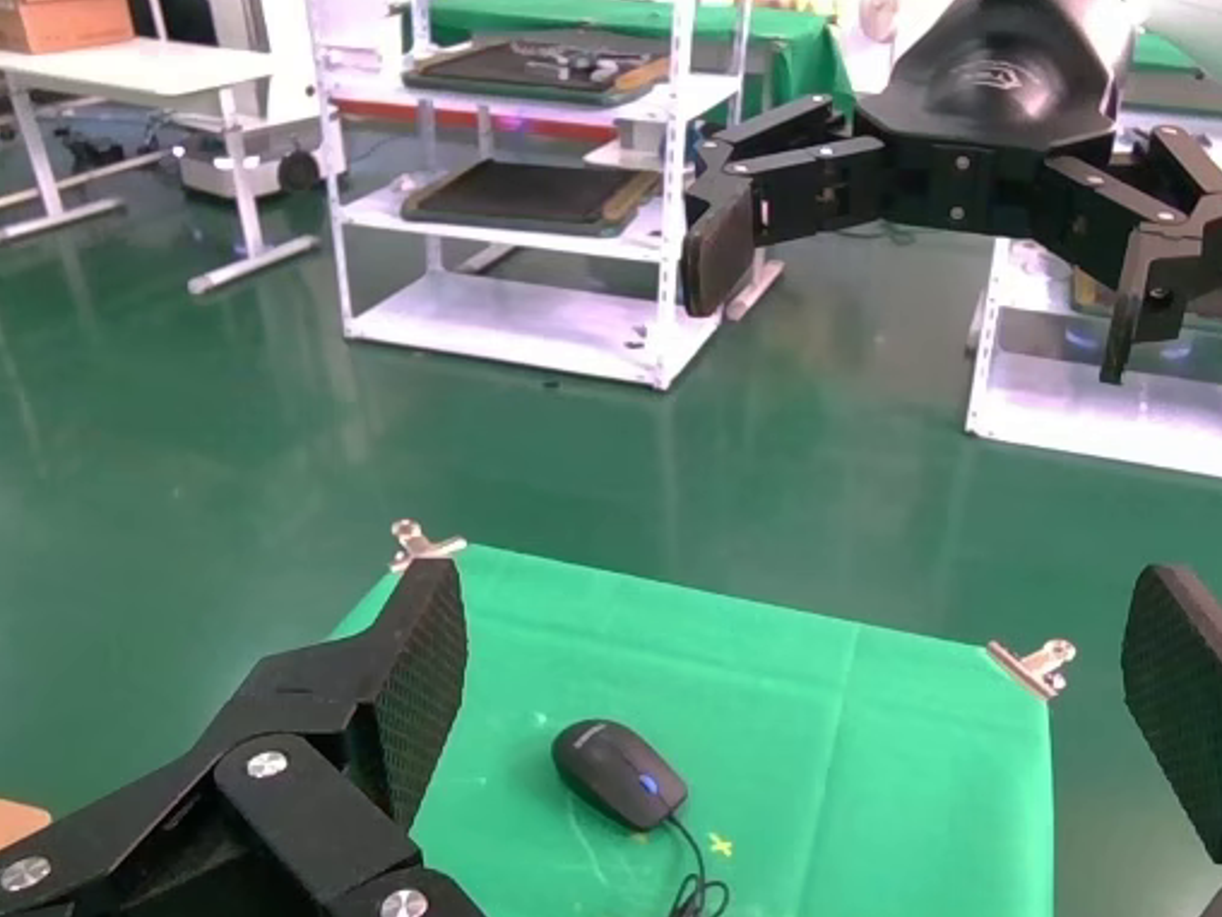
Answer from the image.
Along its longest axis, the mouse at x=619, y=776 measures 88 millimeters.
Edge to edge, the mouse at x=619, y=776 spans 51 millimeters.
